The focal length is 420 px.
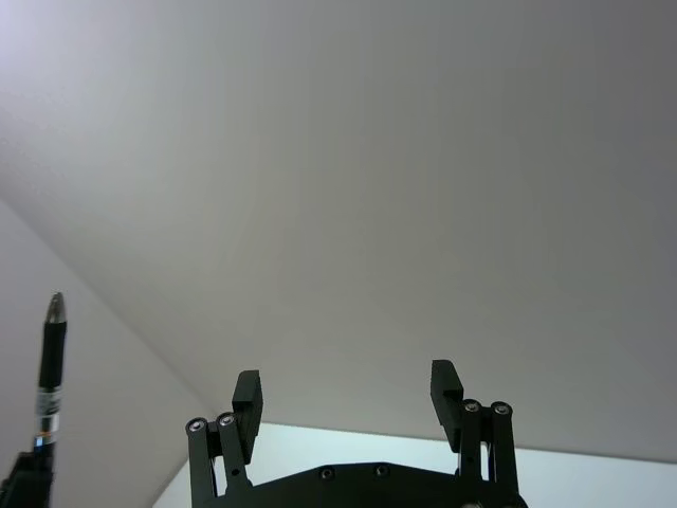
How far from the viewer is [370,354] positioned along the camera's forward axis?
523mm

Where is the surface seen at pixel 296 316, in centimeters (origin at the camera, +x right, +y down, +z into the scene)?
(-5.2, 8.3, 55.2)

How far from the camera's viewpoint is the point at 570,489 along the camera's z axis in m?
0.437

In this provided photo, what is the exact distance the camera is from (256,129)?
380 millimetres

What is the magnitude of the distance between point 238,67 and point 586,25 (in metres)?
0.252

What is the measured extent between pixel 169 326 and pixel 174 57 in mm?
563

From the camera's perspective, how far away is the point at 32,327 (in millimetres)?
803

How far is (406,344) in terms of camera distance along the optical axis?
0.473m

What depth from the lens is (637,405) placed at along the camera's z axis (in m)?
0.364

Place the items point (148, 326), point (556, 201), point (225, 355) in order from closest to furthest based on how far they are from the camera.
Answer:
1. point (556, 201)
2. point (225, 355)
3. point (148, 326)

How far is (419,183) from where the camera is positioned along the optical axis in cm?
33.0

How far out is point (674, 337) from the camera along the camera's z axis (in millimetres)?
305

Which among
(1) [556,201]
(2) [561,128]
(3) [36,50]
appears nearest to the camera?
(2) [561,128]

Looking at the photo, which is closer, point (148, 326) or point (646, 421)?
point (646, 421)

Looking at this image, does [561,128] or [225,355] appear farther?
[225,355]

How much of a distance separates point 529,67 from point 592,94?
0.039m

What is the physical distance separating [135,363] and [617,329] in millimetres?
914

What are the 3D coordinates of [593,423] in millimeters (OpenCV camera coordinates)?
(255, 167, 407)

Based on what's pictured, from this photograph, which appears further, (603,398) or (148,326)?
(148,326)

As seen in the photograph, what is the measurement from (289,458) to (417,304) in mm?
480

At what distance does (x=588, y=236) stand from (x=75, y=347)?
36.53 inches

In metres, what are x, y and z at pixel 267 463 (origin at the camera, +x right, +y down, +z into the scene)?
(-0.127, 0.387, 0.768)

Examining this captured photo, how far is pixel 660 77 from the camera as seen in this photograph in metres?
0.216
